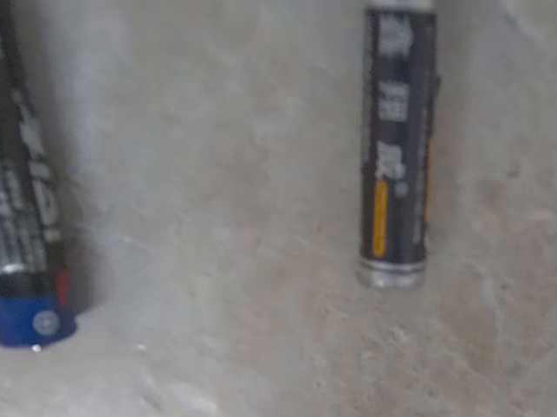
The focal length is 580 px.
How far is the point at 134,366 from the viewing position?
3.87 inches

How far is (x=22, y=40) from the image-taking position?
0.091 meters

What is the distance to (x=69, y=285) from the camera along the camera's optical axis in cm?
9.4

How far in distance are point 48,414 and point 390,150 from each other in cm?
6.9

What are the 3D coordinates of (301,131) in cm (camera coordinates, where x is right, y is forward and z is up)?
(0.4, 8.7, 0.9)

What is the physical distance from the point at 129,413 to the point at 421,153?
6.2cm

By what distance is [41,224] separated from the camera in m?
0.090

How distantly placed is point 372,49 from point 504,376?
52 millimetres

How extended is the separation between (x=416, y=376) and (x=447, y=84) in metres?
0.043

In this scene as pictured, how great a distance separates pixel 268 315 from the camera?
0.093m

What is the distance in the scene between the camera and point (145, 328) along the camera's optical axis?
0.097m

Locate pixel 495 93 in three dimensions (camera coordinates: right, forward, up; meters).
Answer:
(0.031, 0.081, 0.015)

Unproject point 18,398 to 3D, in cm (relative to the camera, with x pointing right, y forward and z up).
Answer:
(-4.0, 10.3, -2.9)

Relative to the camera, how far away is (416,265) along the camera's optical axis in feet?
0.260

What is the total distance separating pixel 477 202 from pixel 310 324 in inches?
1.24

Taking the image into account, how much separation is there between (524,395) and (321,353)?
0.035 meters

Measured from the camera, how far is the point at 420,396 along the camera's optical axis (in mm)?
92

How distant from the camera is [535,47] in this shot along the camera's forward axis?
79 mm
